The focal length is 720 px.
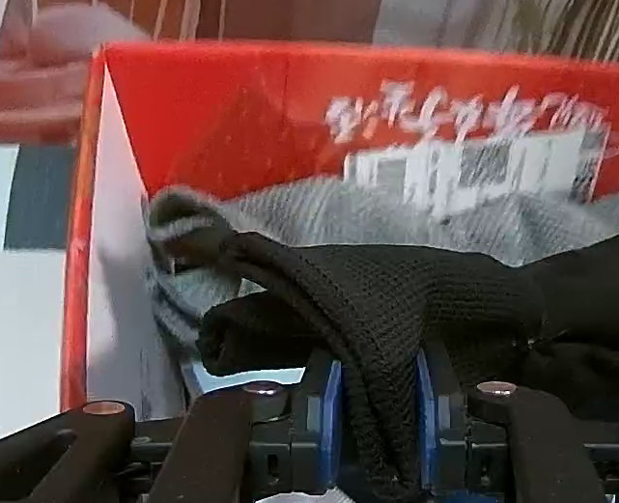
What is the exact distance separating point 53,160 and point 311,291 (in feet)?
0.985

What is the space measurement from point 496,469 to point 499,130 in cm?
21.5

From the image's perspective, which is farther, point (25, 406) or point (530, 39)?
point (530, 39)

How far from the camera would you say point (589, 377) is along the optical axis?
18.7cm

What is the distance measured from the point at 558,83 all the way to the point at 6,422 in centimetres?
26.3

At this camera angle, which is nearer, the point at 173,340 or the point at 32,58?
the point at 173,340

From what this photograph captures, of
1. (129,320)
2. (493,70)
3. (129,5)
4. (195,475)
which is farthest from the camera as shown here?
(129,5)

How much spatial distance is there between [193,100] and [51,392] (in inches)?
5.25

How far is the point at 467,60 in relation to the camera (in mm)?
265

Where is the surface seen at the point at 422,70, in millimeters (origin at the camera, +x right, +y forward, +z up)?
(42, 264, 68)

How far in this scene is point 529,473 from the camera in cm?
7.8

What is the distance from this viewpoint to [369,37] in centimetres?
48.1

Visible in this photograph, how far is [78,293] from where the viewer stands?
169 mm

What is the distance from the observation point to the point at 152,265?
0.262 meters

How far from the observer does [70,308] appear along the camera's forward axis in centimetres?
16.4

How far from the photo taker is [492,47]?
497 millimetres

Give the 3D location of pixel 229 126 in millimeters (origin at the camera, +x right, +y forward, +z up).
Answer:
(-30, 266, 46)
